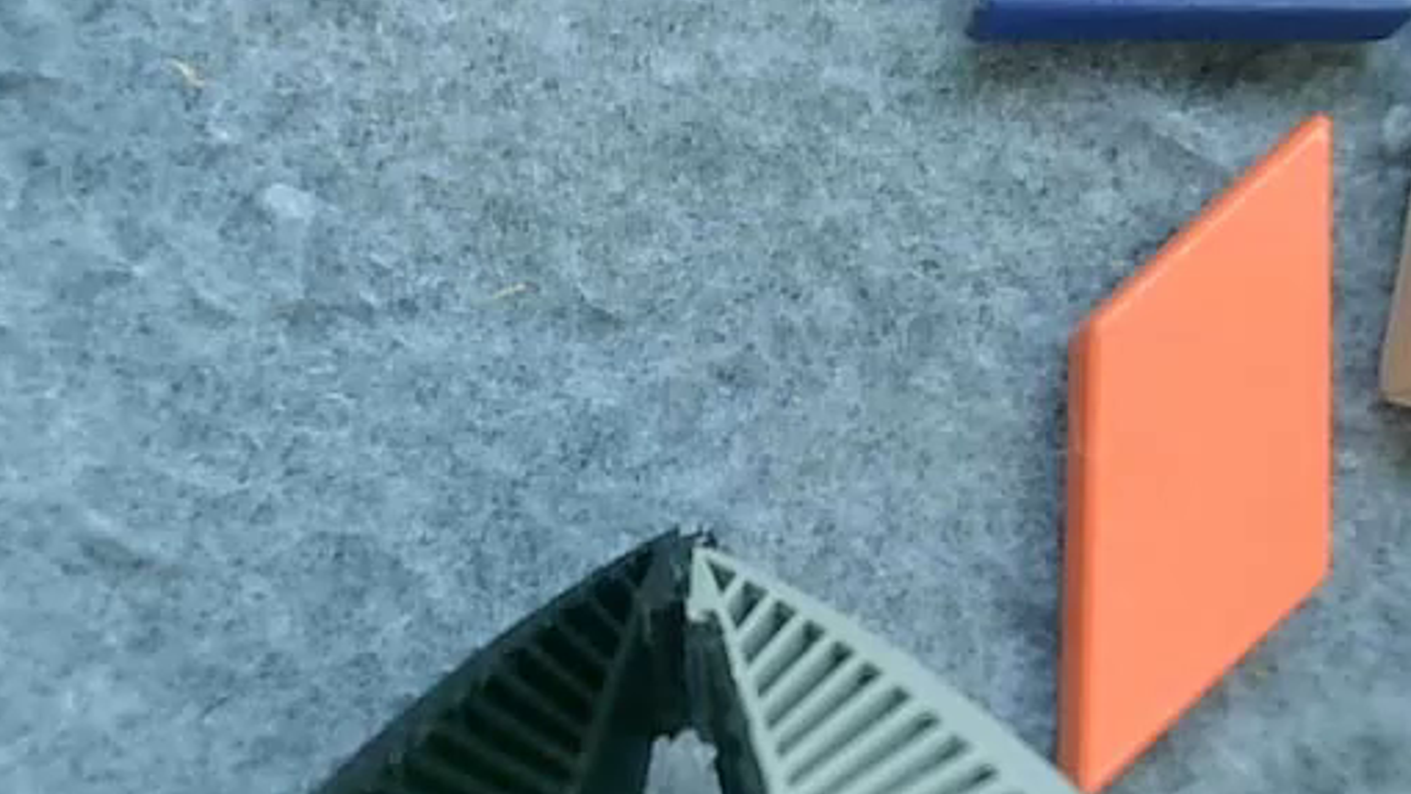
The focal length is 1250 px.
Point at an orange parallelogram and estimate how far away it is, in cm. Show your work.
Location: (1202, 457)
Endpoints: (1069, 451), (1332, 458)
Span in pixels = √((1332 − 1069)² + (458 − 451)²) = 263 px
Real span ≈ 2.6 cm
Depth = focal length × real span ÷ span in pixels = 1250 × 2.6 ÷ 263 = 12.4 cm
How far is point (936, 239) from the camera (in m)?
0.137
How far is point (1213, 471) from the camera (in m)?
0.127
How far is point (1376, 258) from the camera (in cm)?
13.8
